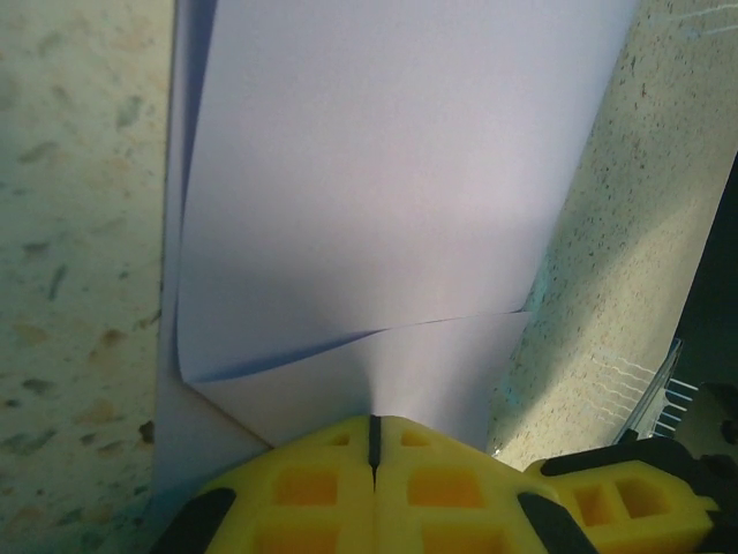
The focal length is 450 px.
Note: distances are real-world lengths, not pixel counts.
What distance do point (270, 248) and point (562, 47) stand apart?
0.090 meters

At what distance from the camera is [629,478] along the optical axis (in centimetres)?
11.6

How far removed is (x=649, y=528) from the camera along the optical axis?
104 millimetres

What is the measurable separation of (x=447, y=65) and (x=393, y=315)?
47mm

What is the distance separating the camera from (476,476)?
0.067m

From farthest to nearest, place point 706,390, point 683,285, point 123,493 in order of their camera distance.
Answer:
point 683,285, point 706,390, point 123,493

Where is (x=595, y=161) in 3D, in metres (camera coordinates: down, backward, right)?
(-0.039, -0.149, 0.076)

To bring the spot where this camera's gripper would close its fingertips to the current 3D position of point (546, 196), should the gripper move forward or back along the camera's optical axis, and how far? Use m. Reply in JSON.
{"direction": "forward", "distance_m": 0.033}

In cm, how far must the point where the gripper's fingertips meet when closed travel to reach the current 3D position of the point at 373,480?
2.8

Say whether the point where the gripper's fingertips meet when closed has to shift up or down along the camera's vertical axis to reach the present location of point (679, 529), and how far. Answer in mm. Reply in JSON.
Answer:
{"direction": "down", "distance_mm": 24}

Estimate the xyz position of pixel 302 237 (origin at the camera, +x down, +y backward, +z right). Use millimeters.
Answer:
(-6, -67, -10)

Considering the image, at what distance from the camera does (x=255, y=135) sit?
5.6cm

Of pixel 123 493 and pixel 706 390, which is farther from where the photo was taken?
pixel 706 390

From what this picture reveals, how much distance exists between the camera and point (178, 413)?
6.0 cm

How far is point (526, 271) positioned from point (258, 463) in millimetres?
93

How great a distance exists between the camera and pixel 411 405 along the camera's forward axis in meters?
0.105

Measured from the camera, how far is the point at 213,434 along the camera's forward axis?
0.066 metres

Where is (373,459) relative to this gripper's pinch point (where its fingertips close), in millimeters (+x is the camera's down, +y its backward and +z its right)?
(-5, 22, -1)

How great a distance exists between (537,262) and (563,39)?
0.060 metres

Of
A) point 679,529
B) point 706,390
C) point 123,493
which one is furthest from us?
point 706,390

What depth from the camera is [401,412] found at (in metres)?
0.103

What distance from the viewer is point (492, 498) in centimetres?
6.1

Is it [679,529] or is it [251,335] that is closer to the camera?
[251,335]

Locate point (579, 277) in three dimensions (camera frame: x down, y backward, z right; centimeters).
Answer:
(0.0, -17.4, 8.2)

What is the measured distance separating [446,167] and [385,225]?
19 mm

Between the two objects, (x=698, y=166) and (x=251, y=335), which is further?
(x=698, y=166)

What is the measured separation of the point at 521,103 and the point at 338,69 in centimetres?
5.5
